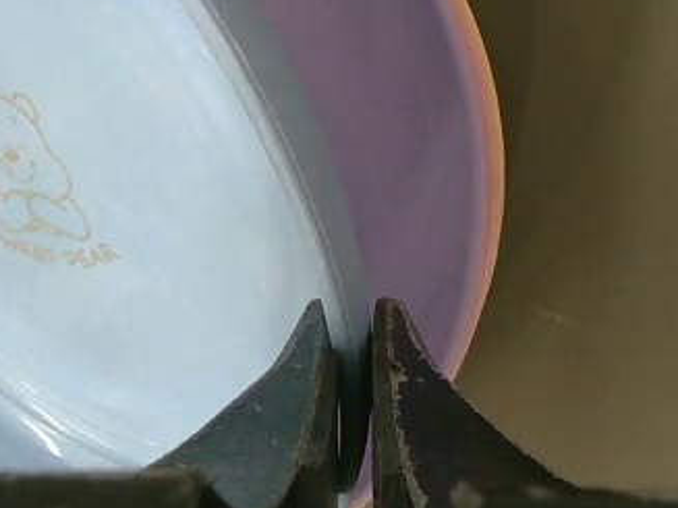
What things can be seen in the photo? Two plates or dishes, gripper fingers, a brownish surface
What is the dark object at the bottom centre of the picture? It is a pair of dark gripper fingers.
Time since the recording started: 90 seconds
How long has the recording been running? The recording has been running for 90 seconds.
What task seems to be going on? Gripping or moving a dish
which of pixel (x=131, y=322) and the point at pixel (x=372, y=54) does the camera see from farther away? the point at pixel (x=372, y=54)
